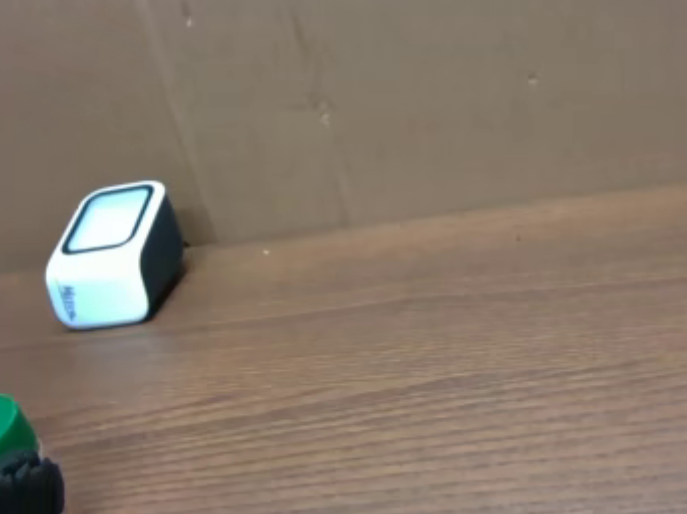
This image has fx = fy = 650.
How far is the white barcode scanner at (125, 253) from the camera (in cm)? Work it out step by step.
Physical span ≈ 11.9 cm
Endpoints: (48, 267), (182, 244)
Span in pixels = √((182 - 48)² + (267 - 244)²) = 136 px
Depth = focal length × physical span / span in pixels = 650 × 11.9 / 136 = 56.9 cm
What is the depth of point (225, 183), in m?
0.663
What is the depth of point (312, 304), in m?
0.531
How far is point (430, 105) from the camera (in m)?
0.596
